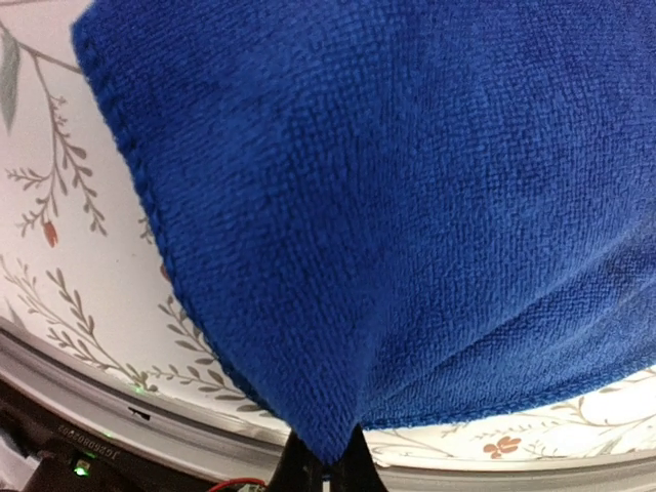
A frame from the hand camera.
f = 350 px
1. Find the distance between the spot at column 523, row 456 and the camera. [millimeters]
104 millimeters from the camera.
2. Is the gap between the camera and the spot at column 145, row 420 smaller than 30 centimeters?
Yes.
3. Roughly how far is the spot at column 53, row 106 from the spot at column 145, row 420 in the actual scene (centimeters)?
roughly 14.1 centimeters
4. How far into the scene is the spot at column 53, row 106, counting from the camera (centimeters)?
Close to 6.6 centimeters.
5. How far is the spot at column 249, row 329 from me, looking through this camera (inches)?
Close to 2.6 inches.
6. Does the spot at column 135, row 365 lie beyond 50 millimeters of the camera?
Yes.
